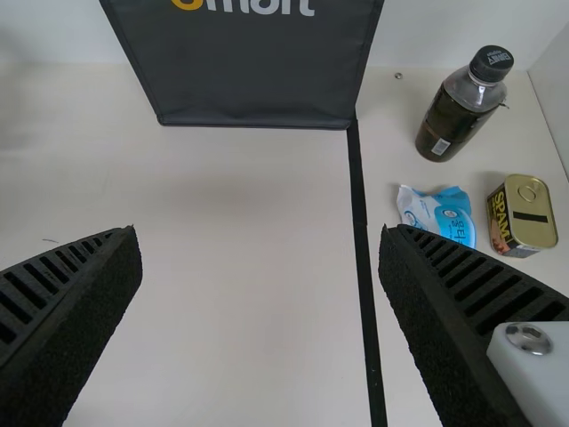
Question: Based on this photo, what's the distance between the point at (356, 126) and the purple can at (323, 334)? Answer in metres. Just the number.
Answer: Not in this picture

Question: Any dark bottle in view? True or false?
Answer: True

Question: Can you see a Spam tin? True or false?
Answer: True

